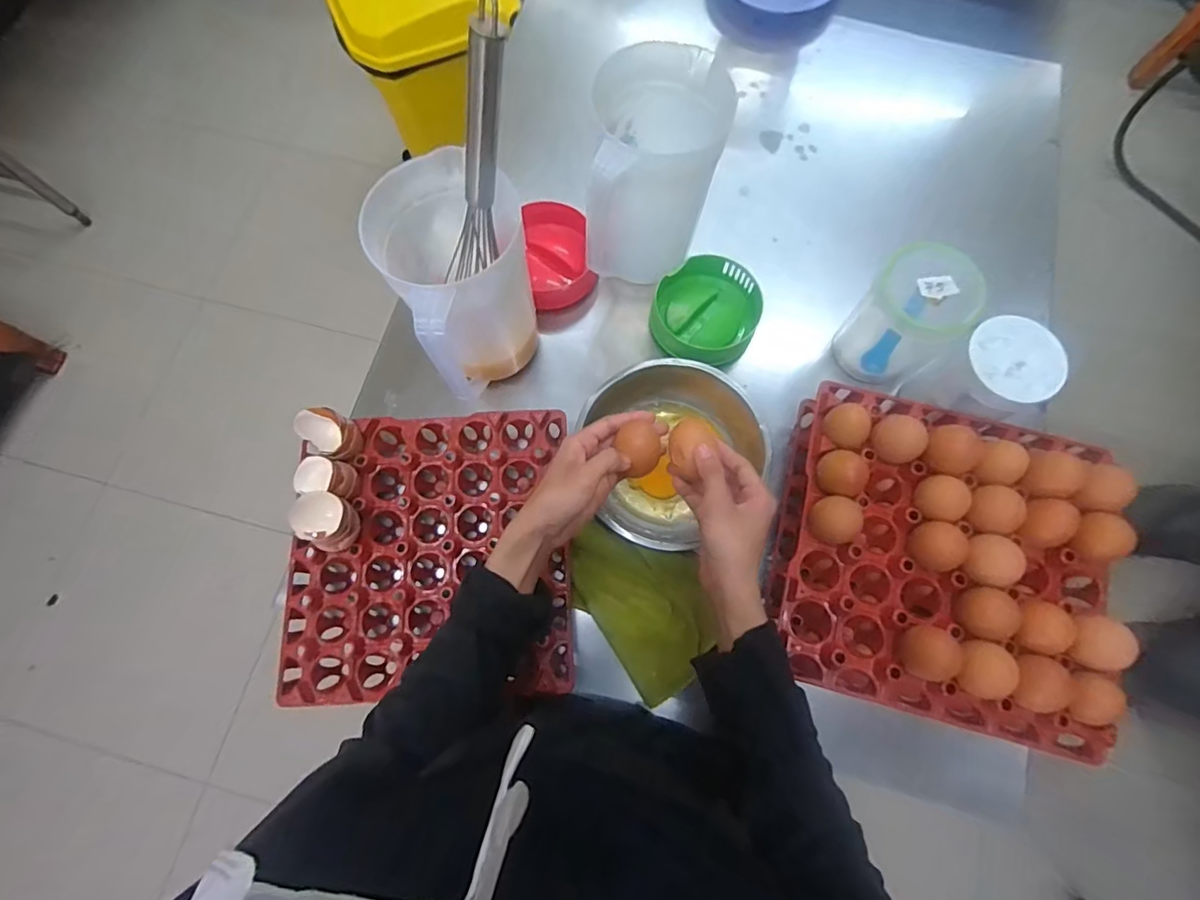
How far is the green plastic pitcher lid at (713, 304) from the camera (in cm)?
65.0
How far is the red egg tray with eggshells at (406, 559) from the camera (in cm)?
56.4
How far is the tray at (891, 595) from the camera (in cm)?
50.9
